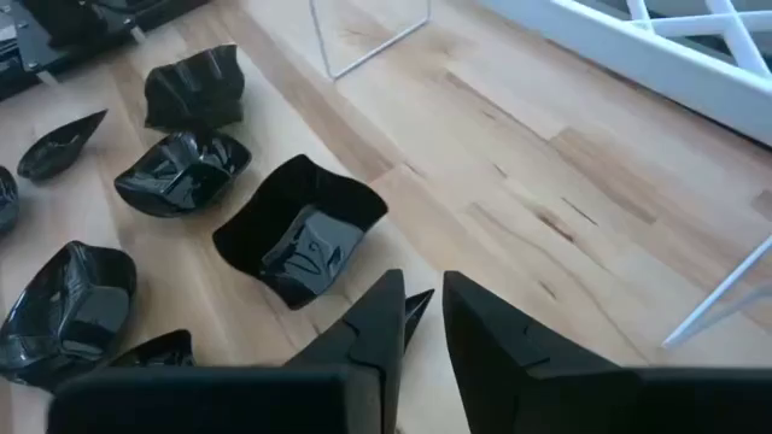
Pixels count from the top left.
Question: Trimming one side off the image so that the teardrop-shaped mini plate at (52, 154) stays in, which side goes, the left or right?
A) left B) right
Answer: B)

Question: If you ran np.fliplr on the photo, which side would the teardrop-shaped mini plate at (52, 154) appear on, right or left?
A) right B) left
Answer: A)

